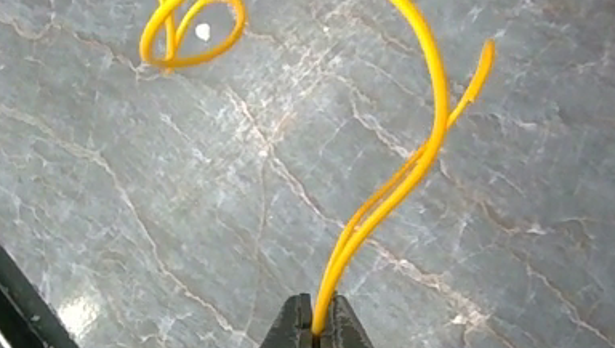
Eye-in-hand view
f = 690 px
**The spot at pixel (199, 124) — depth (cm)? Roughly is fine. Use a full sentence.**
In this image, the depth of the spot at pixel (199, 124) is roughly 30 cm.

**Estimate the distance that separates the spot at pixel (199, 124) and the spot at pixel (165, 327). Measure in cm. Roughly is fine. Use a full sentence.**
A string stretched from the spot at pixel (199, 124) to the spot at pixel (165, 327) would measure 9 cm.

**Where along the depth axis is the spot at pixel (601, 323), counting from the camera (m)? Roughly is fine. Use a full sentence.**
In this image, the depth of the spot at pixel (601, 323) is roughly 0.24 m.

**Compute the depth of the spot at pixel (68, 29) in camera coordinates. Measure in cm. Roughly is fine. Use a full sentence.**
Seen from the camera, the spot at pixel (68, 29) lies at a depth of 32 cm.

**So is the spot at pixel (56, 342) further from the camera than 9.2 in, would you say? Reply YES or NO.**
YES.

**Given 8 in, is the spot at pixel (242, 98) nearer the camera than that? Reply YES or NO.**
NO.

